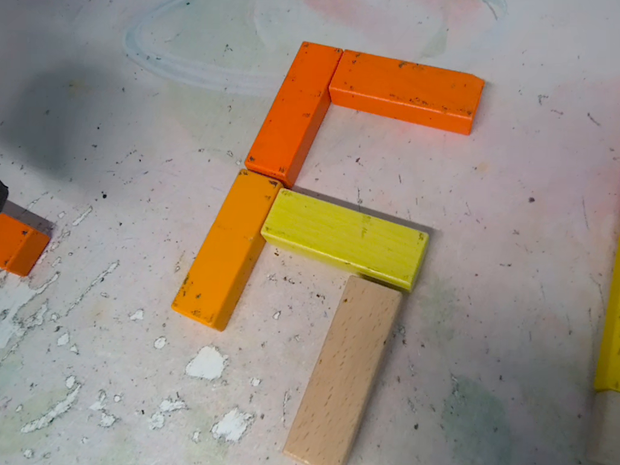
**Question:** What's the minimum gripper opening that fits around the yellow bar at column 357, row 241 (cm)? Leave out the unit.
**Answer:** 3

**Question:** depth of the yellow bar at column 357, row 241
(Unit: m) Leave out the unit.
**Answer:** 0.22

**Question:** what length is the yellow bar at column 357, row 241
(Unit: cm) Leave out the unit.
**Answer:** 9

